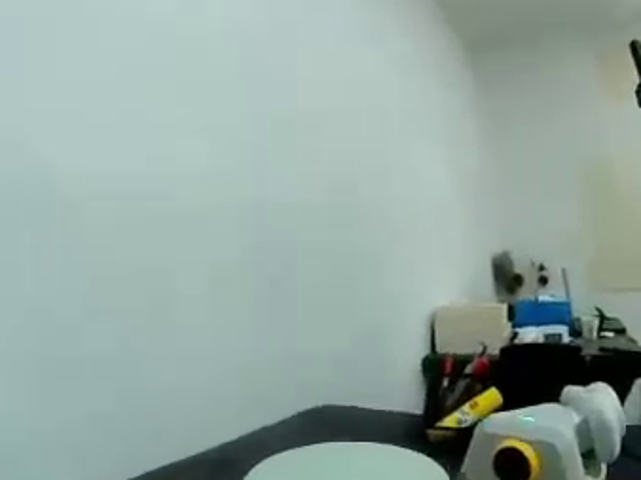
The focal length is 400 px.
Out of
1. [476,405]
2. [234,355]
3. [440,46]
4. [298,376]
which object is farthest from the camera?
[440,46]

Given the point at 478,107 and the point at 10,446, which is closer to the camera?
the point at 10,446

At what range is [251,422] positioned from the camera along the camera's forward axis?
0.594 m

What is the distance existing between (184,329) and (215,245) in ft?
0.439

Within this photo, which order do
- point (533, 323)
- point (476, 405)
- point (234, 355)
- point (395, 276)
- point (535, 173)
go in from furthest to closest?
point (535, 173), point (533, 323), point (395, 276), point (234, 355), point (476, 405)

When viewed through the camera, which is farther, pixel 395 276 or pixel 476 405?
pixel 395 276

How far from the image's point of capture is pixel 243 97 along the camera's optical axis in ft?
2.222

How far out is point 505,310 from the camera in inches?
46.71

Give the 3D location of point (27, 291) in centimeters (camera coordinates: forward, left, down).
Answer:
(36.2, 32.7, 3.9)

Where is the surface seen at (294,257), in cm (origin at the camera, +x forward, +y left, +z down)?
(73.4, 4.6, 3.1)

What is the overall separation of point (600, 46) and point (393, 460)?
257.2 cm

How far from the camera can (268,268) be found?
67.6cm

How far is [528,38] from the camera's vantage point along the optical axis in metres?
1.964

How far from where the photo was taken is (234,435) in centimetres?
56.1

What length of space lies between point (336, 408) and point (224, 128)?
52.7 centimetres

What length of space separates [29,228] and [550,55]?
248.9cm

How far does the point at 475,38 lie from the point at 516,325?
1797mm

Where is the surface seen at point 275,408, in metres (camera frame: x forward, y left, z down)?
(0.641, 0.078, 0.284)

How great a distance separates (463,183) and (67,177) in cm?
149.8

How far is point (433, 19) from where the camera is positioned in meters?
1.677

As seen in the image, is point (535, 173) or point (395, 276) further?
point (535, 173)

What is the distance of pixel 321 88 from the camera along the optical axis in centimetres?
87.2

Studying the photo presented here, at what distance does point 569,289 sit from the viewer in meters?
1.849
